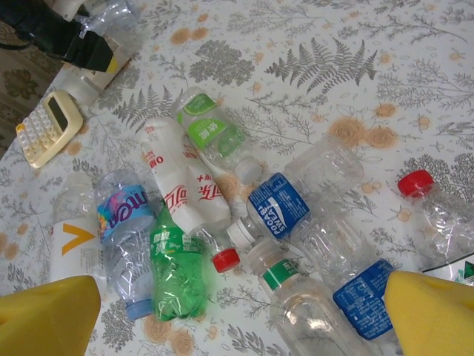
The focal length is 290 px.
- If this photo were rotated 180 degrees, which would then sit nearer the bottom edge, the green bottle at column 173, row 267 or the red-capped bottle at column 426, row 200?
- the red-capped bottle
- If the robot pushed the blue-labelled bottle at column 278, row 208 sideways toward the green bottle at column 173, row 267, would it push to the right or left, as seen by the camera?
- left
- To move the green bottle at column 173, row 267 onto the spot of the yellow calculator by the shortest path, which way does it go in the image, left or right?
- left
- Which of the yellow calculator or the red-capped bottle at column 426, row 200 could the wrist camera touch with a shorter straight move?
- the red-capped bottle
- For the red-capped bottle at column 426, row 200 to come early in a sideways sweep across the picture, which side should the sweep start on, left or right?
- right
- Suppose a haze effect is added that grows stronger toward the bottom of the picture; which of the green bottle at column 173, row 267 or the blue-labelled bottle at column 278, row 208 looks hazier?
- the green bottle
